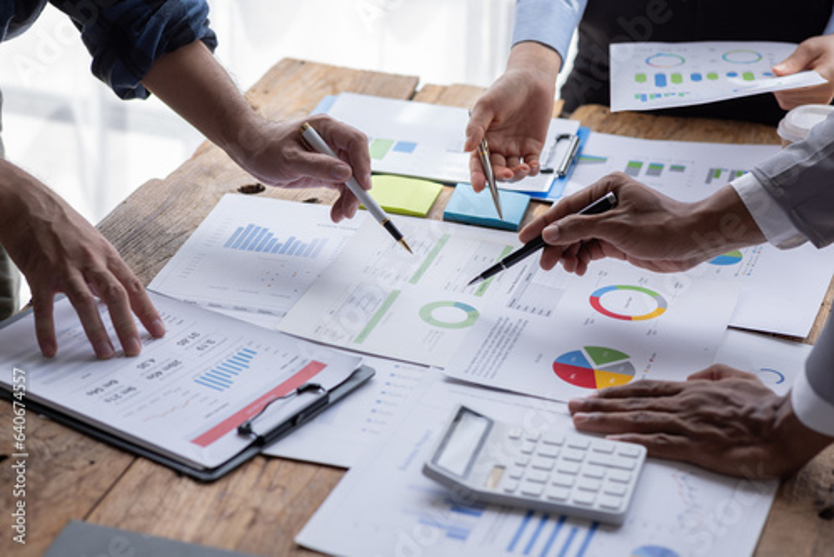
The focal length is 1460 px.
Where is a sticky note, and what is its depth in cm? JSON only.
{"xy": [486, 207], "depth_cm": 133.5}
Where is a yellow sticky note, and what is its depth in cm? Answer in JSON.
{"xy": [404, 194], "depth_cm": 136.3}
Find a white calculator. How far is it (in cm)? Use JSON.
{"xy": [536, 467], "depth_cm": 101.0}
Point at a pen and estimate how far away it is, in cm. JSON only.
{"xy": [539, 240], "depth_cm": 122.1}
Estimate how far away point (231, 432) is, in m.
1.051
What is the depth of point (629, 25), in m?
1.566
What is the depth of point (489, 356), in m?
1.134
